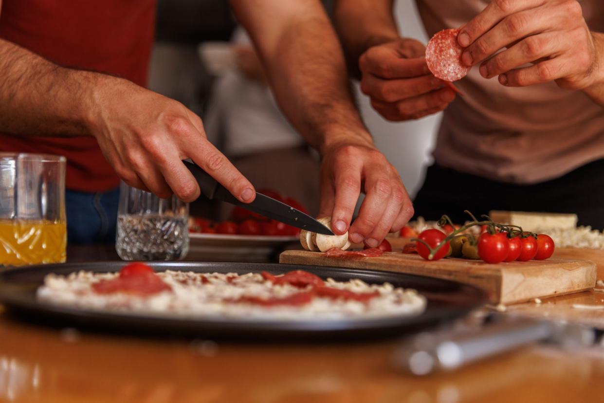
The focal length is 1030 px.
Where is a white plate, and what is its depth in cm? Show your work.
Position in the image: (238, 247)
Edges: (189, 248), (300, 246)
Apparent size = sqrt((300 - 189)^2 + (248 - 246)^2) = 111 px
Physical size ≈ 11.5 cm
Distance = focal length * physical size / apparent size = 1030 * 11.5 / 111 = 106.7 cm
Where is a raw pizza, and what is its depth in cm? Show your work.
Position in the image: (228, 296)
Edges: (37, 290), (424, 302)
Apparent size = sqrt((424 - 37)^2 + (302 - 290)^2) = 387 px
Physical size ≈ 26.6 cm
Distance = focal length * physical size / apparent size = 1030 * 26.6 / 387 = 70.8 cm
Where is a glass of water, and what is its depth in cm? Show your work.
Position in the image: (151, 227)
Edges: (119, 203), (187, 252)
Apparent size = sqrt((187 - 119)^2 + (252 - 203)^2) = 84 px
Physical size ≈ 8.1 cm
Distance = focal length * physical size / apparent size = 1030 * 8.1 / 84 = 99.3 cm
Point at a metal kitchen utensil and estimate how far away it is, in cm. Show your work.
Position in the image: (483, 342)
Edges: (393, 360), (594, 329)
Apparent size = sqrt((594 - 393)^2 + (360 - 329)^2) = 203 px
Physical size ≈ 12.6 cm
Distance = focal length * physical size / apparent size = 1030 * 12.6 / 203 = 63.9 cm
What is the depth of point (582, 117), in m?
1.188
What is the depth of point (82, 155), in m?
1.236
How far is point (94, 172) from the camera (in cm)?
125.3
